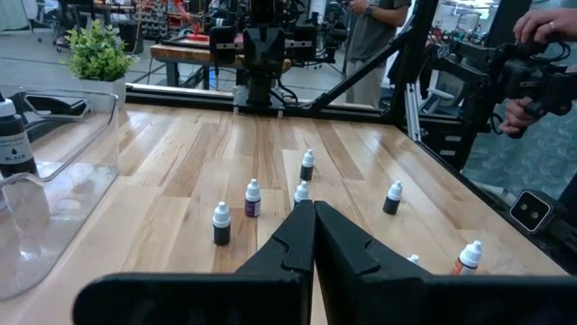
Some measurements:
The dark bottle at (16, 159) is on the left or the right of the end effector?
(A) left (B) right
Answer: A
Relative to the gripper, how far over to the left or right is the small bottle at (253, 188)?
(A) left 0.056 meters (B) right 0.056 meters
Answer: A
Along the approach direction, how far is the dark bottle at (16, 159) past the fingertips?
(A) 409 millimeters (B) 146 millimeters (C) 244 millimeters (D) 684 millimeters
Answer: C
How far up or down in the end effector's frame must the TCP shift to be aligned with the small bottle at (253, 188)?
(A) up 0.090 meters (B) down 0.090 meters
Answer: B
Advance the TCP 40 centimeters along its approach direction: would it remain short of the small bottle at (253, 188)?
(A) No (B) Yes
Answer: A
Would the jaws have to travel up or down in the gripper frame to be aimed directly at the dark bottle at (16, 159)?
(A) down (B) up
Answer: A
